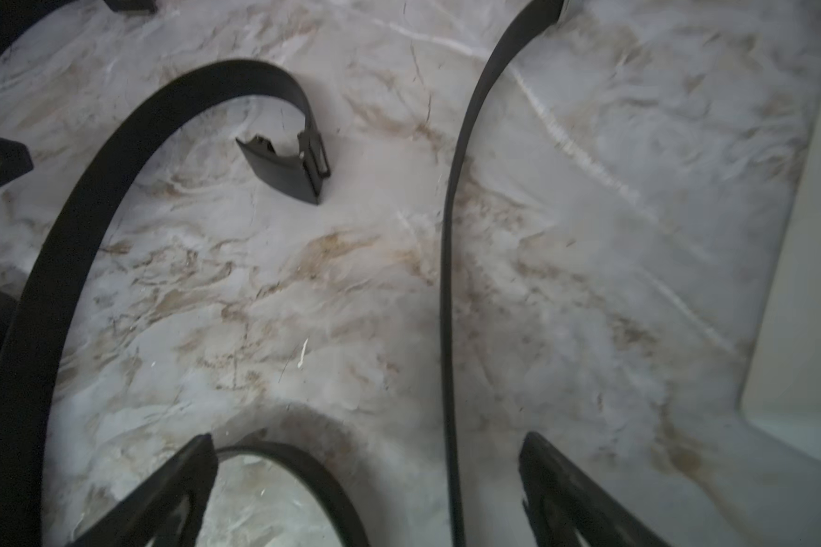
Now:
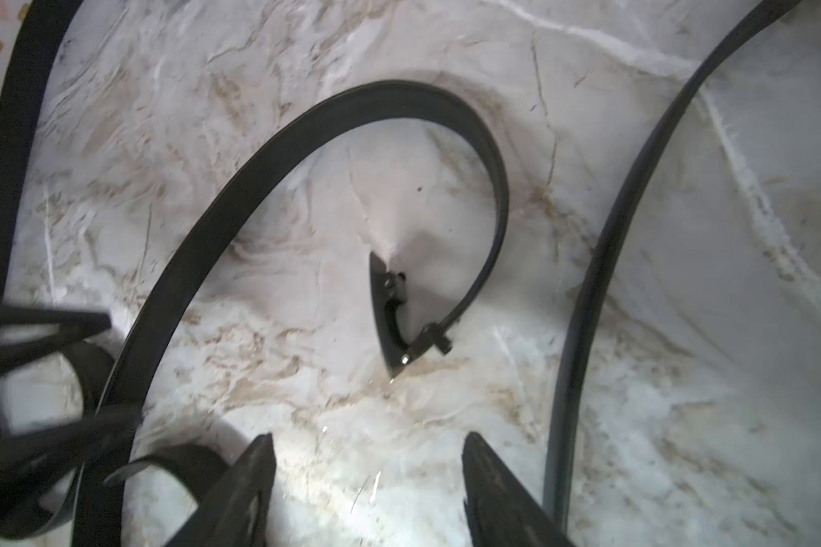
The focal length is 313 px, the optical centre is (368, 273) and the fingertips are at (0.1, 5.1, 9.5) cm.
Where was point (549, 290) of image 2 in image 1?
[433, 182]
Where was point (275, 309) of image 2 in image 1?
[210, 228]
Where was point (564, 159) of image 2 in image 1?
[436, 106]
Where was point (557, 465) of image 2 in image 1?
[448, 289]
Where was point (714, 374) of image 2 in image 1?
[542, 216]
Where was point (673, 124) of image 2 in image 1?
[494, 79]
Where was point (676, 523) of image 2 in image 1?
[534, 316]
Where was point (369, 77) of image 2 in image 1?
[298, 66]
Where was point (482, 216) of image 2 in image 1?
[385, 142]
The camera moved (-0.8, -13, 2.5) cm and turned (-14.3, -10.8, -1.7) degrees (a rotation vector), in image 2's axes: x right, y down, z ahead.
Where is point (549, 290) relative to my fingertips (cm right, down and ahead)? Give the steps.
Same point in image 1: (433, 182)
Lens distortion: small
With the camera's turn undone = (433, 182) rotated by (14.3, 10.8, 1.7) degrees = (515, 82)
Parallax in y = 82 - 290 = -208 px
Pixels from centre = 82 - 273 = -191 px
Depth = (focal length × move down - pixels from centre × move ahead) / parallax = (313 × (-13) - (-191) × 2.5) / (-208) = (-4069 - (-477.5)) / (-208) = -3591.5 / (-208) = 17.3 cm
Right of the camera = (x - centre x) × depth / focal length = (549 - 368) × 17.3 / 313 = 10.0 cm
Down from the camera = (y - centre y) × depth / focal length = (290 - 273) × 17.3 / 313 = 0.9 cm
From the fingertips = (right, down, depth) - fingertips = (10.0, 0.9, 17.3) - (0.1, 5.1, 9.5) = (9.9, -4.2, 7.8) cm
Would closing now pinch that exact spot? no
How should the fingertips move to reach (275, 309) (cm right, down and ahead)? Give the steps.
Same point in image 1: (210, 228)
Lens distortion: small
With the camera's turn undone = (210, 228) rotated by (14.3, 10.8, 1.7) degrees = (273, 146)
Parallax in y = 146 - 309 = -163 px
Pixels from centre = 146 - 273 = -127 px
Depth = (focal length × move down - pixels from centre × move ahead) / parallax = (313 × (-13) - (-127) × 2.5) / (-163) = (-4069 - (-317.5)) / (-163) = -3751.5 / (-163) = 23.0 cm
Right of the camera = (x - centre x) × depth / focal length = (275 - 368) × 23.0 / 313 = -6.8 cm
Down from the camera = (y - centre y) × depth / focal length = (309 - 273) × 23.0 / 313 = 2.6 cm
From the fingertips = (right, down, depth) - fingertips = (-6.8, 2.6, 23.0) - (0.1, 5.1, 9.5) = (-6.9, -2.5, 13.5) cm
Would closing now pinch that exact spot? no
